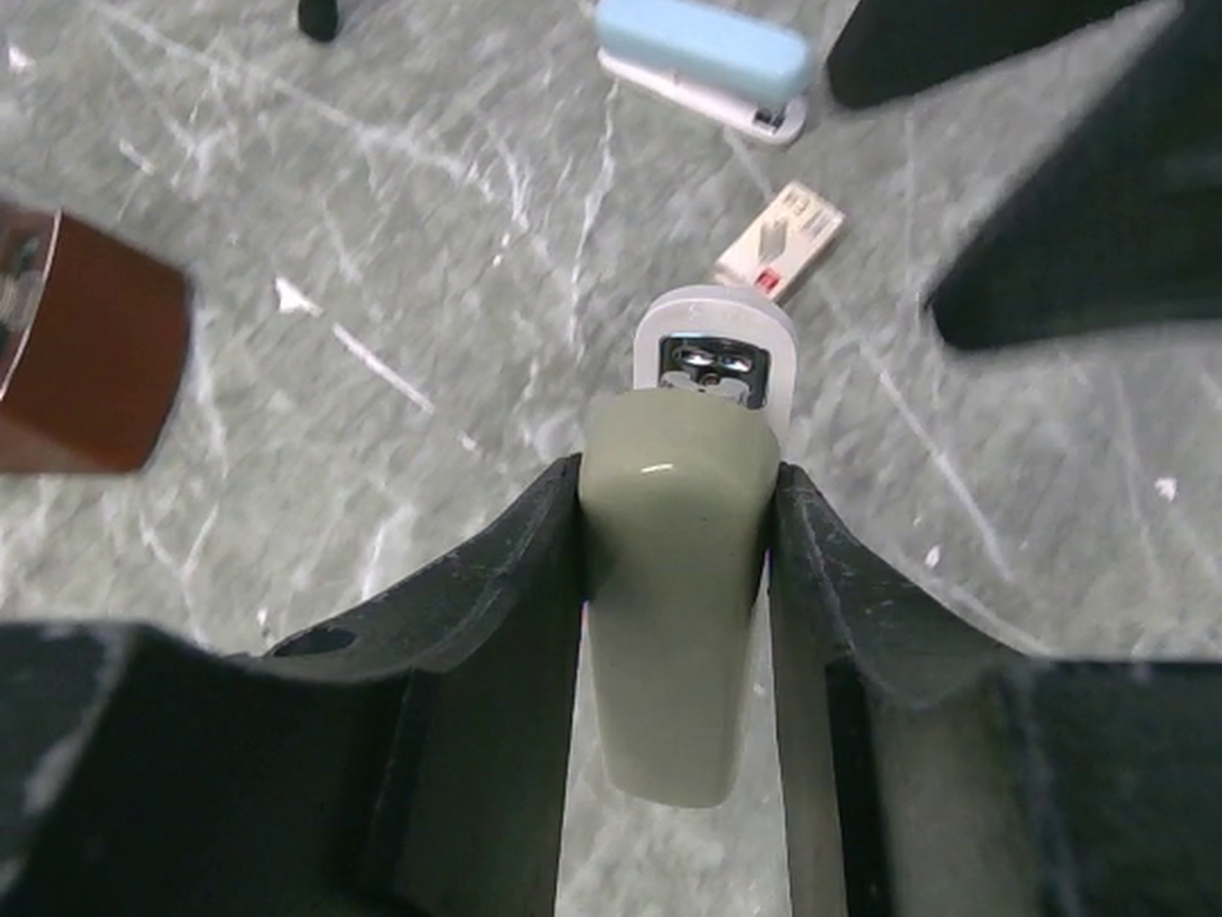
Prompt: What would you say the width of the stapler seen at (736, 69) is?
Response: 2.0 inches.

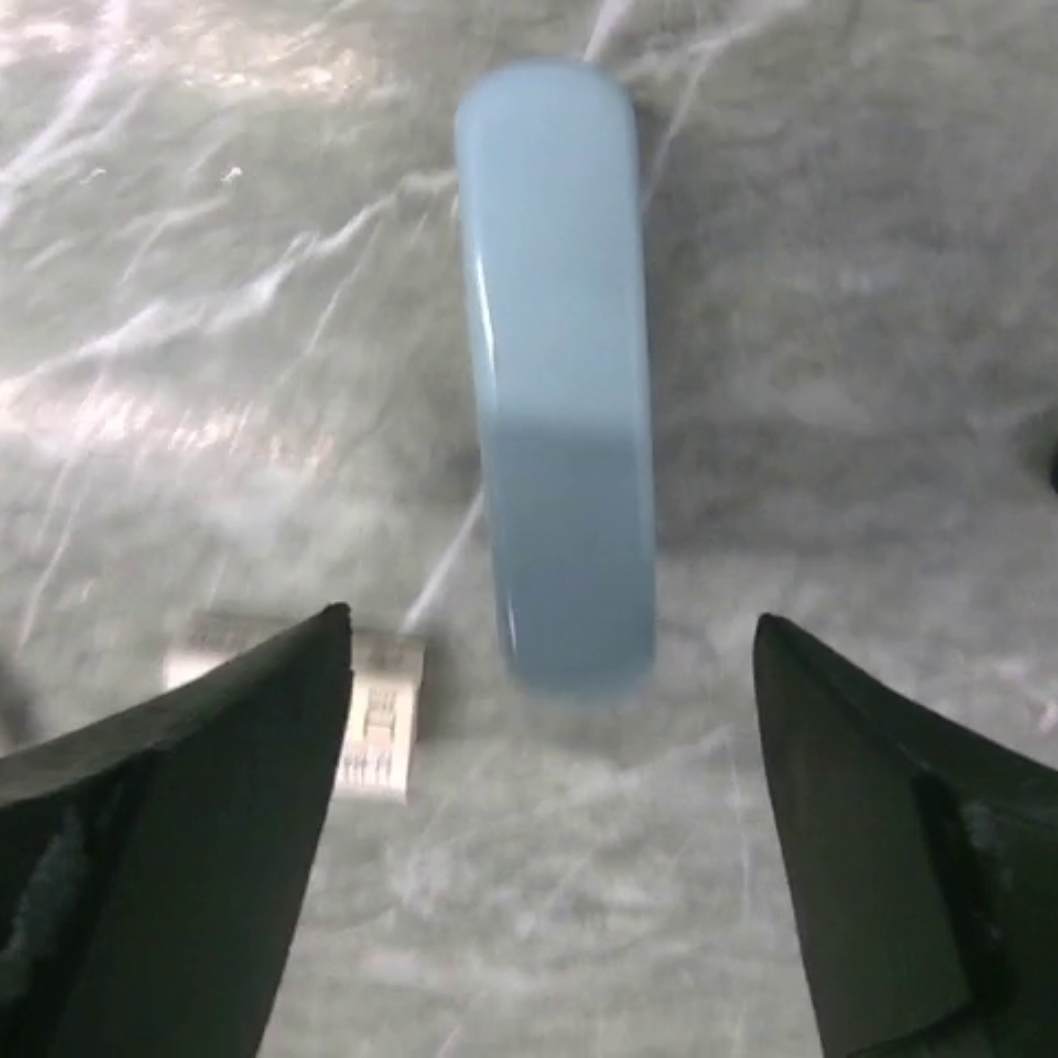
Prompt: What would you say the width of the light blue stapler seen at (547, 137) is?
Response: 1.1 inches.

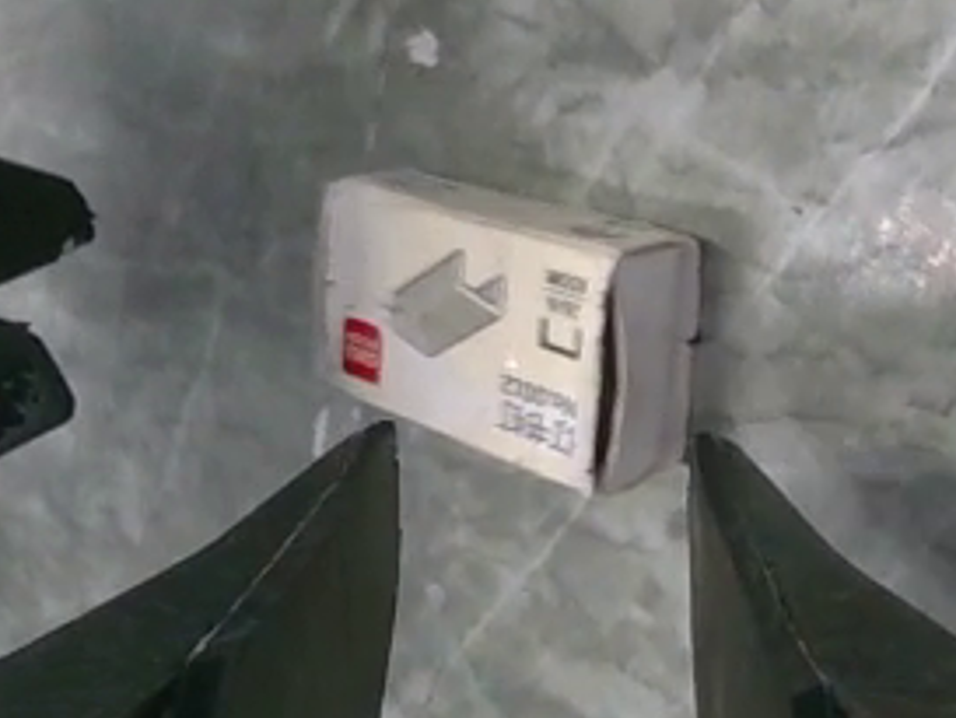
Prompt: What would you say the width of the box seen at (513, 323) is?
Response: 1.3 inches.

